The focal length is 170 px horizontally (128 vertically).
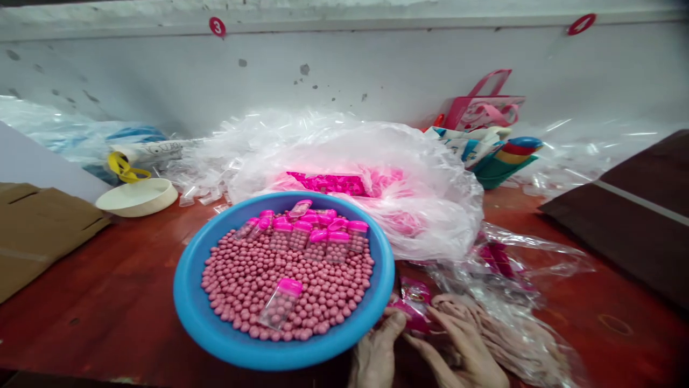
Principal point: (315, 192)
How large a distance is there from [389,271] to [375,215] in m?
0.13

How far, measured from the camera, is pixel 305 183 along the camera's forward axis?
1.540ft

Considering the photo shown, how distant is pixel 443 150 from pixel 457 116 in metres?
0.50

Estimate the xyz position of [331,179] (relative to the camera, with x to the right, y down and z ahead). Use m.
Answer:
(0.049, -0.055, 0.523)

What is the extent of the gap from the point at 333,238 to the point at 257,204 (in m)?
0.19

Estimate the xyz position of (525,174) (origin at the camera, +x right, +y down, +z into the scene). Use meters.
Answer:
(0.766, -0.090, 0.619)

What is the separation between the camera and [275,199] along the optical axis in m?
0.38

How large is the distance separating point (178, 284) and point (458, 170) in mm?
517

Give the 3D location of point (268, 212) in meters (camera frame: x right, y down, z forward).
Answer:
(-0.106, 0.060, 0.378)

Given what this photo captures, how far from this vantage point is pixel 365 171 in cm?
39.4

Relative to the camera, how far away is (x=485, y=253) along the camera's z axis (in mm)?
339

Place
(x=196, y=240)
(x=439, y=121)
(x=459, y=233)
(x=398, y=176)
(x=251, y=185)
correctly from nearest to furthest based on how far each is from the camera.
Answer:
(x=459, y=233) → (x=196, y=240) → (x=398, y=176) → (x=251, y=185) → (x=439, y=121)

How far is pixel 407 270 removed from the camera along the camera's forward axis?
340 mm

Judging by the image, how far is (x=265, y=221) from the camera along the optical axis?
330mm

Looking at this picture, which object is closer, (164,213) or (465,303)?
(465,303)

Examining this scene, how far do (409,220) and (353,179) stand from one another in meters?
0.24

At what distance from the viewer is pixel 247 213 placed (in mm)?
378

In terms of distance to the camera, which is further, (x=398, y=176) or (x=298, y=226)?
(x=398, y=176)

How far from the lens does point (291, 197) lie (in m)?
0.39

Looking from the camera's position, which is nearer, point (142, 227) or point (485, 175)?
point (142, 227)

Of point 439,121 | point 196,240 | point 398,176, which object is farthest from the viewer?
point 439,121

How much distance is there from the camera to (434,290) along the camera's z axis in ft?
1.02

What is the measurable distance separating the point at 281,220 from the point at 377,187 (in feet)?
0.79
